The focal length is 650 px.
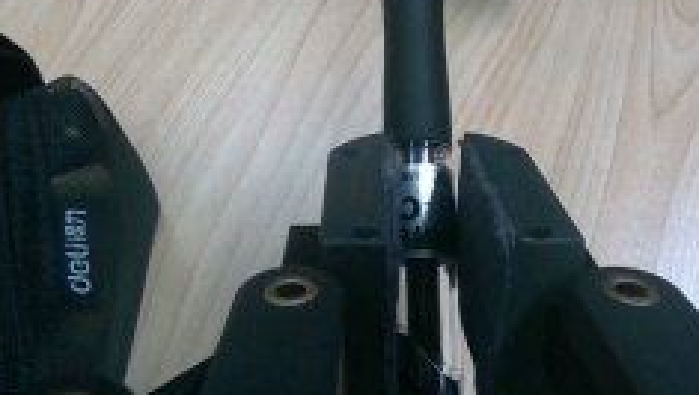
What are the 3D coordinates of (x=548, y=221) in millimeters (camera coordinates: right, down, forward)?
(25, 3, 80)

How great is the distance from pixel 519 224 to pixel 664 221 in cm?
14.1

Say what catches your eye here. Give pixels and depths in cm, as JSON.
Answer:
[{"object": "black pen", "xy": [411, 37], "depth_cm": 10.8}, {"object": "pencil case", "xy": [69, 245], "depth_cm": 13.0}]

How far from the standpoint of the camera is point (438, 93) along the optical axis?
0.106 m

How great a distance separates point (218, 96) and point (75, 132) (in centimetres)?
8.1

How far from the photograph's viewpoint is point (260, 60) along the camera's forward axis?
0.767 ft

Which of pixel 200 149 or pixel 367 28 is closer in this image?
pixel 200 149

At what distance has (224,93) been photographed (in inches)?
8.98

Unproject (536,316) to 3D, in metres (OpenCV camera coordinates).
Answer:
(0.023, 0.014, 0.079)

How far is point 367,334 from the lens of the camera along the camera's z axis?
81mm

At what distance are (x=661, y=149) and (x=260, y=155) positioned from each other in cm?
13.2

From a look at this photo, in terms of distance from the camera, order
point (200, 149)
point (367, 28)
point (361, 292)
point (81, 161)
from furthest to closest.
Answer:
point (367, 28)
point (200, 149)
point (81, 161)
point (361, 292)

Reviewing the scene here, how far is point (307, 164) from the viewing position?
0.213 meters

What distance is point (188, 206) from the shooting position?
20.8 centimetres

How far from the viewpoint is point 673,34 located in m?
0.231

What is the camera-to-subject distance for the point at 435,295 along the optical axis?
0.317ft

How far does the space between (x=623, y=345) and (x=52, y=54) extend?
23.3 centimetres

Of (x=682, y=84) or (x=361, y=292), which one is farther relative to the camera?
(x=682, y=84)
